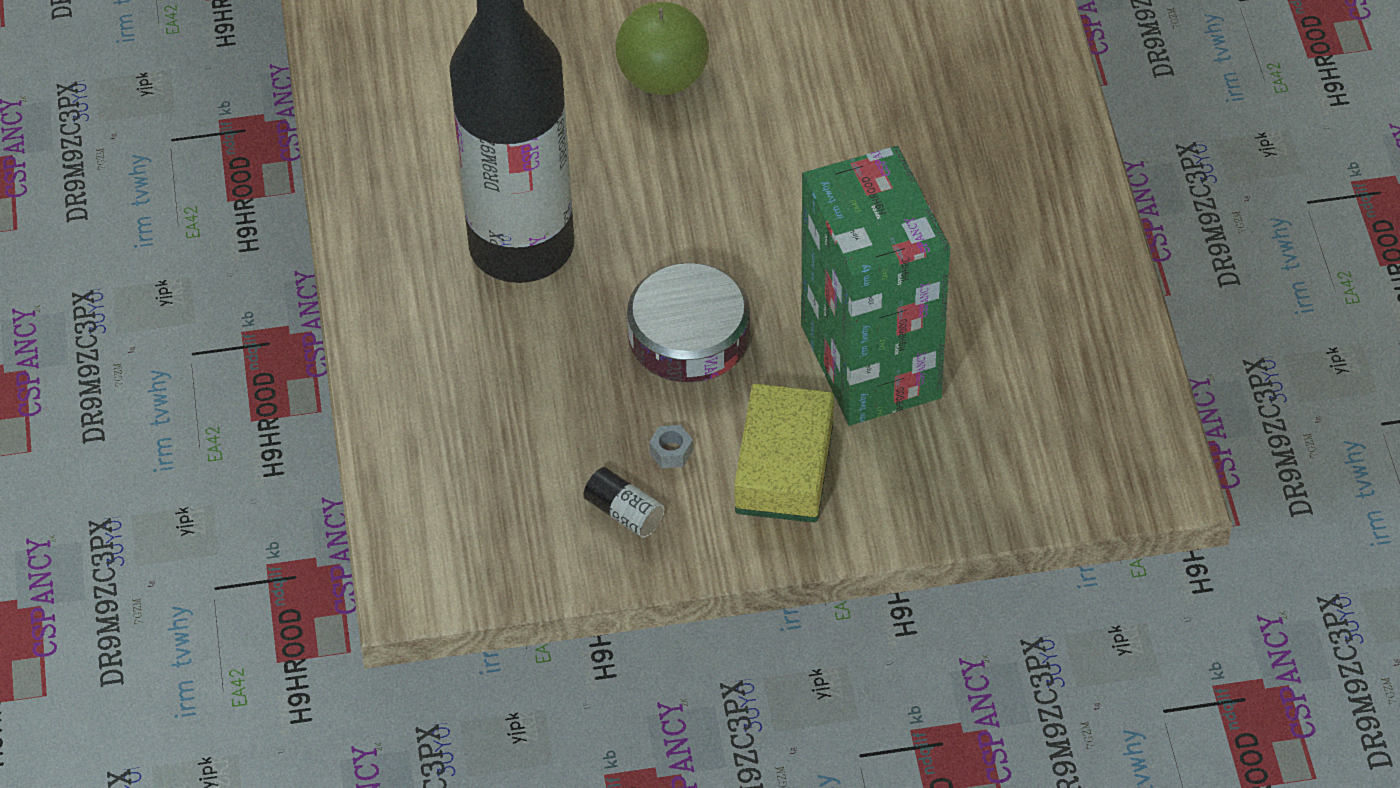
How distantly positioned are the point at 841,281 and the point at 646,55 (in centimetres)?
32.1

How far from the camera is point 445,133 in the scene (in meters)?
2.71

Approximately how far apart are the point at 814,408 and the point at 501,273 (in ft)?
0.86

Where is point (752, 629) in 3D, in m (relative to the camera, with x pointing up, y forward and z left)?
(-0.202, 3.183, -0.045)

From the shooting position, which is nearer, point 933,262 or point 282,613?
point 933,262

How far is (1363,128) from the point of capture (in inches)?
138.19

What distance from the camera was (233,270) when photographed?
3431 millimetres

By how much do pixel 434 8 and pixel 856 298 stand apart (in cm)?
51.6

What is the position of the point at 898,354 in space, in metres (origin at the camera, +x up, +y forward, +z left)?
(0.027, 2.495, -0.134)

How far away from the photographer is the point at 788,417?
98.54 inches

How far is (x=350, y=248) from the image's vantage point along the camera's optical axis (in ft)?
8.67

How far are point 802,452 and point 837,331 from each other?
8.5cm

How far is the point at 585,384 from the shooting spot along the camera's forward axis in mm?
2567

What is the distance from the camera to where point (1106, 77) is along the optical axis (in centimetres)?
355.5

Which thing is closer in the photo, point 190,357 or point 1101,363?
point 1101,363

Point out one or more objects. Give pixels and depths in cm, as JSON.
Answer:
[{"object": "sponge", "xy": [784, 453], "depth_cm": 248.5}, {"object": "can", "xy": [688, 322], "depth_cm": 255.3}]

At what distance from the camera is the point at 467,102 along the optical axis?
2482 mm

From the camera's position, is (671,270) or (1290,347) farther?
(1290,347)
